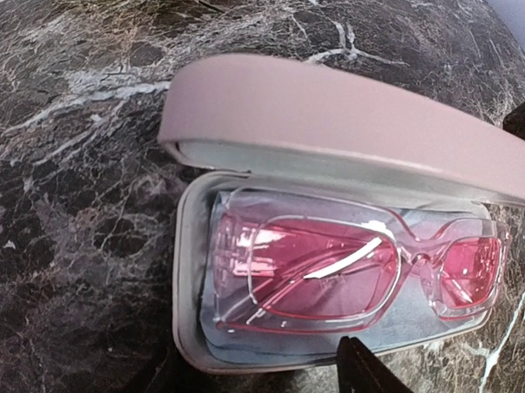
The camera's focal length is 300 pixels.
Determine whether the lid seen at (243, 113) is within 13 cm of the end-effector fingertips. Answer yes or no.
yes

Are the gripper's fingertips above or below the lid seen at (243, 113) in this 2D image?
below

